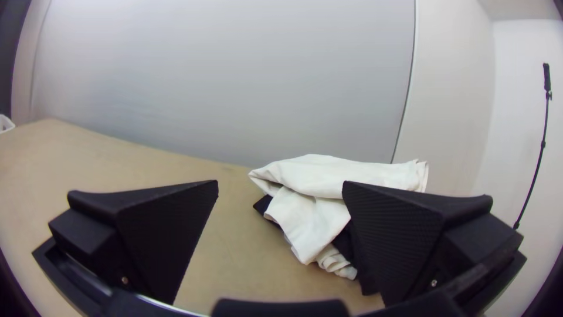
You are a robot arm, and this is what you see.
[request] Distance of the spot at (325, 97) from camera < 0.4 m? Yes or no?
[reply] No
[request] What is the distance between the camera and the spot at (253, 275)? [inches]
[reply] About 7.9 in
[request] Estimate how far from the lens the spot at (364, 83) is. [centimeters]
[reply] About 63.7 cm
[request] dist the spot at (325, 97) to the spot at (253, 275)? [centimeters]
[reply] About 54.2 cm
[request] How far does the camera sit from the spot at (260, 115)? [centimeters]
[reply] About 60.3 cm
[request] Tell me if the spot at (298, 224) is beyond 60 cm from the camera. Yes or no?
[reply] No
